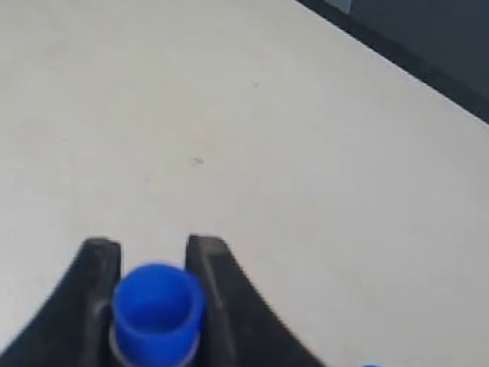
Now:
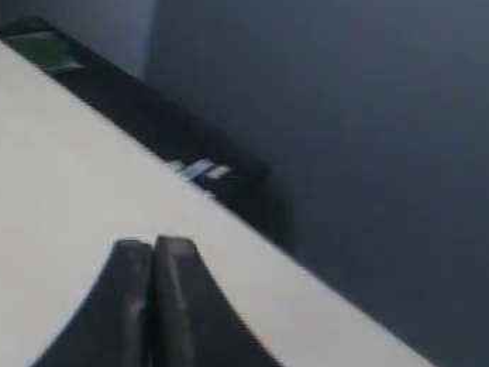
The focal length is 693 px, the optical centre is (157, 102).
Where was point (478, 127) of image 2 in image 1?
out of view
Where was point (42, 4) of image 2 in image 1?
out of view
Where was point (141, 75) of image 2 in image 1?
[349, 12]
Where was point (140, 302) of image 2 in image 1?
on the gripper
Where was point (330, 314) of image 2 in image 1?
out of view
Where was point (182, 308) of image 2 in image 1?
on the gripper
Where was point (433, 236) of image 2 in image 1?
out of view
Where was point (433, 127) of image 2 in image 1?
out of view
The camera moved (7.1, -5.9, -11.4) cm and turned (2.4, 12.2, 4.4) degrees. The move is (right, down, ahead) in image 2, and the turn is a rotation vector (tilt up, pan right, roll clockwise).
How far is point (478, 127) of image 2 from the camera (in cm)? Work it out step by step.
In image 1: out of view, so can't triangulate
Depth ~ 72.7 cm
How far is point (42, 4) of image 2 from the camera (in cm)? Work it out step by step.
In image 1: out of view, so can't triangulate
Depth ~ 138.2 cm
